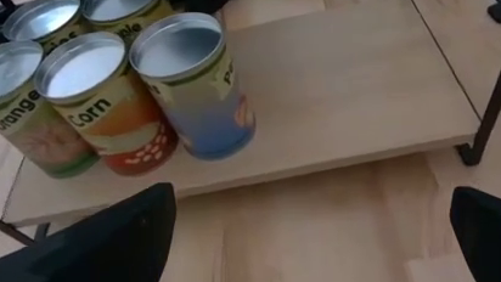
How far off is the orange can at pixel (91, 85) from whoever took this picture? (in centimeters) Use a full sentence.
From the viewpoint of this photo, the orange can at pixel (91, 85) is 26.1 centimeters away.

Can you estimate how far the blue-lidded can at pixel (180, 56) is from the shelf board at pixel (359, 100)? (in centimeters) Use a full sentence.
The Euclidean distance from the shelf board at pixel (359, 100) to the blue-lidded can at pixel (180, 56) measures 15.5 centimeters.

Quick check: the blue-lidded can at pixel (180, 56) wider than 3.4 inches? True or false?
false

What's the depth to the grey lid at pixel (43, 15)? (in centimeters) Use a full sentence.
The grey lid at pixel (43, 15) sits 33.4 centimeters from the camera.

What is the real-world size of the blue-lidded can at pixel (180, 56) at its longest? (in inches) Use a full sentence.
The estimate for the length of the blue-lidded can at pixel (180, 56) is 4.5 inches.

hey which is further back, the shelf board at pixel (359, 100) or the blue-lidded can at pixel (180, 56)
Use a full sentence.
As for the shelf board at pixel (359, 100) and the blue-lidded can at pixel (180, 56), the farther away is the shelf board.

